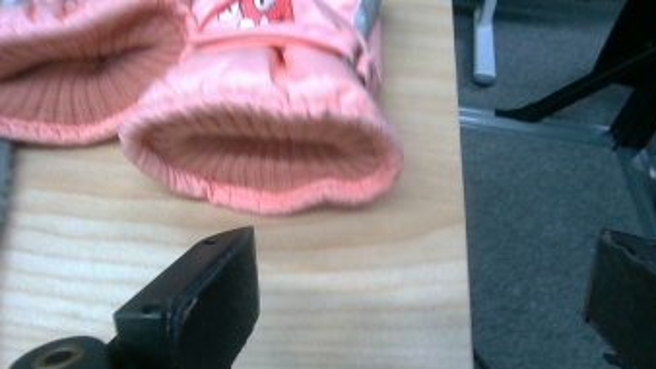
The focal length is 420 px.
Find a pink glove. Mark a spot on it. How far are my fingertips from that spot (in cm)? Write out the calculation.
Where the fingertips would meet: pixel (413, 257), depth ≈ 11.2 cm
Pink glove: pixel (259, 131), depth ≈ 14.5 cm
Forward = object depth - fingertip depth = 14.5 - 11.2 = 3.3 cm
Right of the fingertips ≈ -5.0 cm
Down from the fingertips ≈ -4.1 cm
Straight-line distance = √(forward² + right² + down²) = √(3.3² + (-5.0)² + (-4.1)²) = 7.3 cm
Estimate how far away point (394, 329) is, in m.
0.146
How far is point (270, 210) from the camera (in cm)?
16.8
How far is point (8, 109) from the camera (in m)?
0.169
